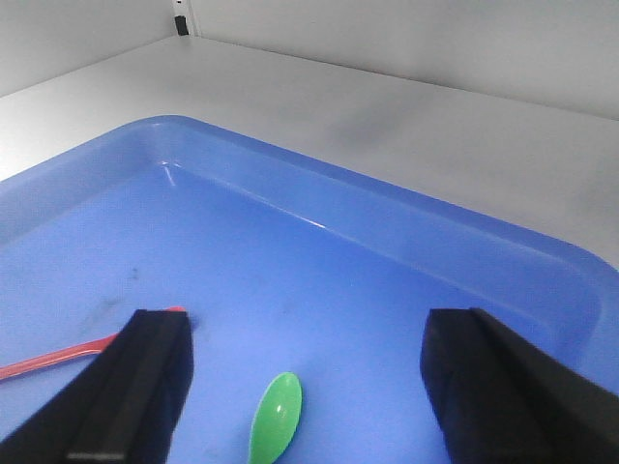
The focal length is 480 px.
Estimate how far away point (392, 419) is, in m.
0.18
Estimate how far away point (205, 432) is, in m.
0.18
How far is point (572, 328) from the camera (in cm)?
19.4
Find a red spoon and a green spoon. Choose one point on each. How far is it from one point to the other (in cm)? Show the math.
Red spoon: pixel (17, 367), depth ≈ 20.8 cm
Green spoon: pixel (276, 420), depth ≈ 17.7 cm
Difference in the image plane ≈ 11.3 cm
Depth difference = 20.8 − 17.7 = 3.1 cm
Distance = √(difference in the image plane² + depth difference²) = √(11.3² + 3.1²) = 11.7 cm
